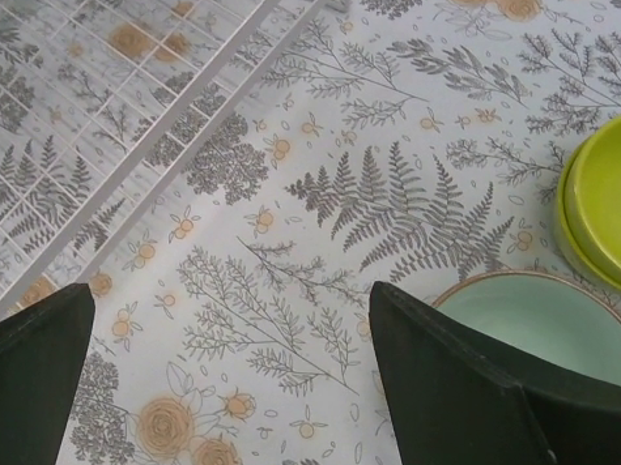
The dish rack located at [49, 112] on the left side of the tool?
Yes.

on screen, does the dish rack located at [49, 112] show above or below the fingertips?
The dish rack located at [49, 112] appears above the fingertips in the picture.

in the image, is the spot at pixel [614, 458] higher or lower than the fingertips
The spot at pixel [614, 458] is lower in the image.

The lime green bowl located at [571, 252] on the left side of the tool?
No.

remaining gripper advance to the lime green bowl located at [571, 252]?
It's 10.1 cm.

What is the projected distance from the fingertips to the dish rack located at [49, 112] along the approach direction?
28.7 cm from the fingertips.

